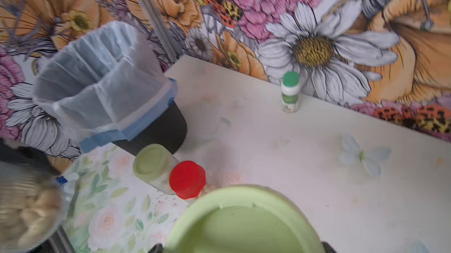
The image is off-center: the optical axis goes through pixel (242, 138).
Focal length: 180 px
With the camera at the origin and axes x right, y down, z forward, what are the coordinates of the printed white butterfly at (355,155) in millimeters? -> (278, 21, 443)
